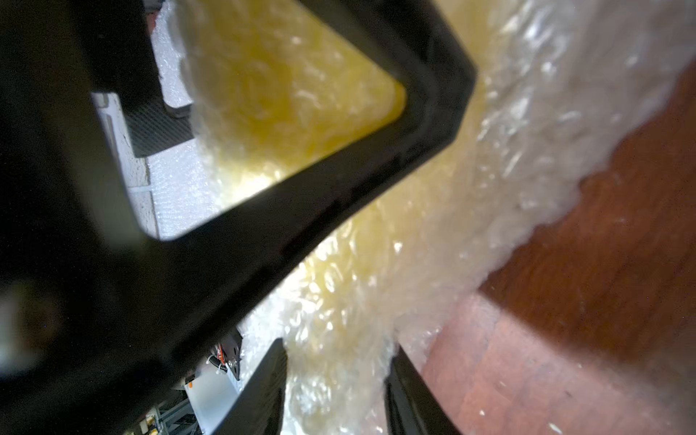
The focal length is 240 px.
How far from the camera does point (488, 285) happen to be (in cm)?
9.7

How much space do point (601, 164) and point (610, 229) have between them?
1.8 centimetres

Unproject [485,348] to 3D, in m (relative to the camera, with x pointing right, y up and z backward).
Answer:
(0.063, -0.053, -0.103)

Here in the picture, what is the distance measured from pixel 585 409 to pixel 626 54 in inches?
4.07

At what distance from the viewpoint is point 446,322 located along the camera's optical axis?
114 mm

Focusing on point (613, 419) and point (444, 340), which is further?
point (444, 340)

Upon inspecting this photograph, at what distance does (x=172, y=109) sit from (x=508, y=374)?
18.1cm

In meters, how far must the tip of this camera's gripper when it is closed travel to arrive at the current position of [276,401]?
0.030

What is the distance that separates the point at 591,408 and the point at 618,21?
0.109 metres

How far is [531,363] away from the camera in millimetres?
93

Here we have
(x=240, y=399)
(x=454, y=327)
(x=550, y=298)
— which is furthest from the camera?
(x=454, y=327)

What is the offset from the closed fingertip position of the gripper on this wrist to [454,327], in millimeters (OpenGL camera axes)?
(53, 2, -16)

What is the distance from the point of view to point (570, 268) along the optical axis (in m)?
0.080

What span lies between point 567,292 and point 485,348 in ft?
0.128

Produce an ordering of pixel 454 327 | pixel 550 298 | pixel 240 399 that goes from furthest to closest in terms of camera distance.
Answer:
pixel 454 327 → pixel 550 298 → pixel 240 399

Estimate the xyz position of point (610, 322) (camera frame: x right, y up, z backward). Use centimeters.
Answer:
(8.5, -3.1, -7.6)

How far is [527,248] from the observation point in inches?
3.34

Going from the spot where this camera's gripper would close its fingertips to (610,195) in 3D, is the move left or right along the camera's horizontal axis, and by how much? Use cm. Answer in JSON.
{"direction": "right", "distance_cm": 7.8}

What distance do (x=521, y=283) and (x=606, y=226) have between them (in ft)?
0.097

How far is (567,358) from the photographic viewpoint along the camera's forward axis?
85mm

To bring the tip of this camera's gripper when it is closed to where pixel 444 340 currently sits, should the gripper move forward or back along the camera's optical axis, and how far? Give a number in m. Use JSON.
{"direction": "forward", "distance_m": 0.021}

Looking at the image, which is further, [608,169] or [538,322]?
[538,322]

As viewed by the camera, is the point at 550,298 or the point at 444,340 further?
the point at 444,340

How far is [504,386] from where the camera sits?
101 millimetres

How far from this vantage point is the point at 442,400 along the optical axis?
124 millimetres

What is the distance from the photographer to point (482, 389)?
10.8 centimetres

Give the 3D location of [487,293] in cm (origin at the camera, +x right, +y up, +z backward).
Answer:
(6.1, -3.0, -9.8)
